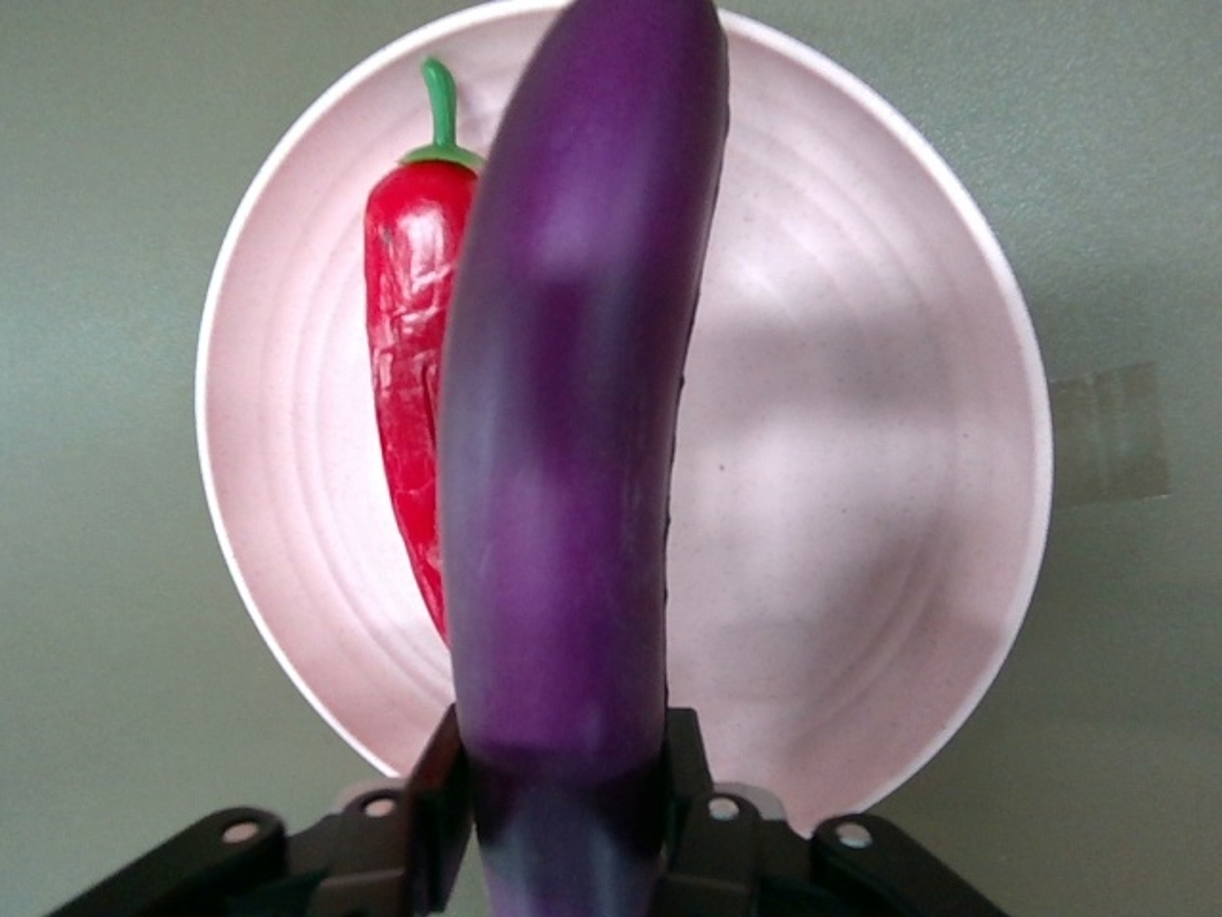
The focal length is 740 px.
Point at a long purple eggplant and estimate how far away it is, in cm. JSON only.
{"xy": [587, 230], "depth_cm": 9.1}
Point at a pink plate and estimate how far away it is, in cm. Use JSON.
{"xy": [863, 463], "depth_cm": 16.7}
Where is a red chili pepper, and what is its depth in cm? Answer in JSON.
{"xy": [417, 209], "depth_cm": 15.4}
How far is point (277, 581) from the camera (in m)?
0.198
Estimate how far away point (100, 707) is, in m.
0.267
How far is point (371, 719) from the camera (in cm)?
20.1
